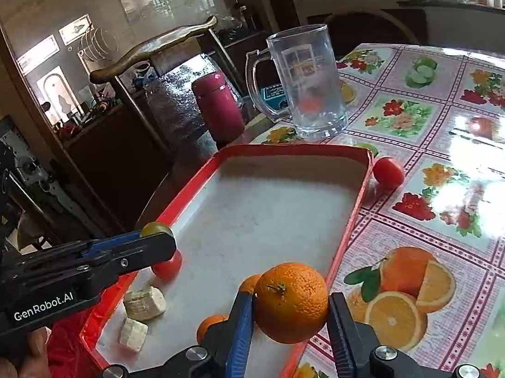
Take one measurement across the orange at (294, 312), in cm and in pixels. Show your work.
Physical span ≈ 3.4 cm
Endpoints: (273, 267), (308, 340)
Span in pixels = √((308 - 273)² + (340 - 267)²) = 81 px
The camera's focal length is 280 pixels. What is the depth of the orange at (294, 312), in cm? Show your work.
Distance = focal length × physical span / span in pixels = 280 × 3.4 / 81 = 11.8 cm
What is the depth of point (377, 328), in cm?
18.3
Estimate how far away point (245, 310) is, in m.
0.10
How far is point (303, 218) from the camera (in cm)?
27.6
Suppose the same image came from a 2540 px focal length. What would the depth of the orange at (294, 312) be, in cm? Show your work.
Distance = focal length × physical span / span in pixels = 2540 × 3.4 / 81 = 106.6 cm
